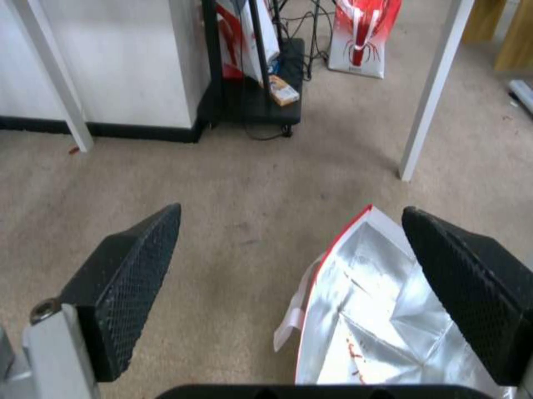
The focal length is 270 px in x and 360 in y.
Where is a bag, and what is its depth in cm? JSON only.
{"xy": [363, 21], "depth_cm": 128.7}
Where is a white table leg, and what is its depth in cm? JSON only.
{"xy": [417, 140], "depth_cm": 85.9}
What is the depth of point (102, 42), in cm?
91.1
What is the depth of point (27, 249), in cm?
78.6
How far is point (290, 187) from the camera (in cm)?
93.5
